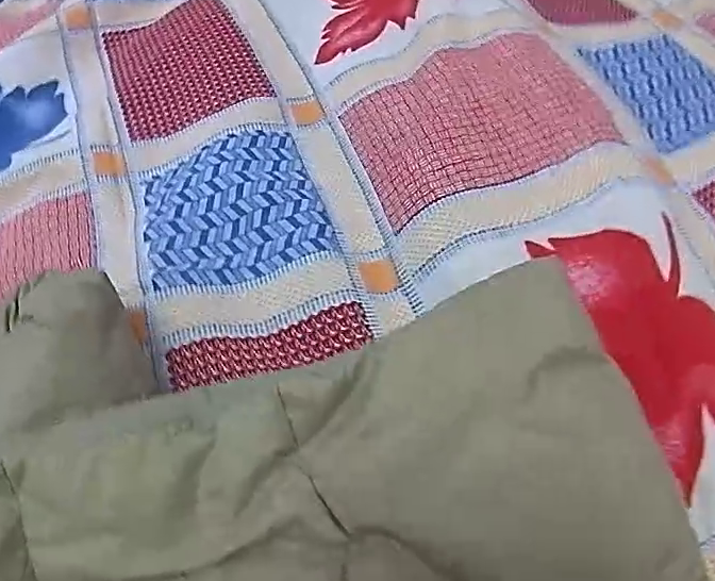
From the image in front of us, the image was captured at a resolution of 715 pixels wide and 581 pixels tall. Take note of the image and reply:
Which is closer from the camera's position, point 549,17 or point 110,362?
point 110,362

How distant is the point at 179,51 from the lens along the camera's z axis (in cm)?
41.6

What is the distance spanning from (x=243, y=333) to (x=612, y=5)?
0.38 m

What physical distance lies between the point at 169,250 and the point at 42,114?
0.18m

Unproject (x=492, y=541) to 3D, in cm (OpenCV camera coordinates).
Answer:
(4.0, 6.5, 16.9)

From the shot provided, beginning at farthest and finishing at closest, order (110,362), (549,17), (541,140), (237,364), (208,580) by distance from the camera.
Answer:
(549,17) → (541,140) → (237,364) → (110,362) → (208,580)

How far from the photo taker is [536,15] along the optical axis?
0.40m

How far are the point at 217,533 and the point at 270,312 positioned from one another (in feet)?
0.41

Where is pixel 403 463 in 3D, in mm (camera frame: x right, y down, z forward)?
(14, 48, 182)

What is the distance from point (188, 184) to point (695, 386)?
261 millimetres

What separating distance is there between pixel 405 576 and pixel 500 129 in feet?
0.78

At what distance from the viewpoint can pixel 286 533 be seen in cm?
18.1

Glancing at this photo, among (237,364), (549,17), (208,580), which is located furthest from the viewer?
(549,17)

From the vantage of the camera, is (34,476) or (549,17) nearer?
(34,476)

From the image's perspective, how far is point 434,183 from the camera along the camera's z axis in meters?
0.32

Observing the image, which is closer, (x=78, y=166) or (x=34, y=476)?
(x=34, y=476)

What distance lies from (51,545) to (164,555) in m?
0.04

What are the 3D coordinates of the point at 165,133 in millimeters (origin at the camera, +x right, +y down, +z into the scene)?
(-106, -96, 370)

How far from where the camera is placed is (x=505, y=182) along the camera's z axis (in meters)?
0.31

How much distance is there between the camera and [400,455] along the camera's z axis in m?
0.18

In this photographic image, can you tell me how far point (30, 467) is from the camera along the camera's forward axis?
0.601 feet

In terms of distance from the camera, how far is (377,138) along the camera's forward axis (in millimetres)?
345

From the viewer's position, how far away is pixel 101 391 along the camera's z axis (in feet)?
0.68
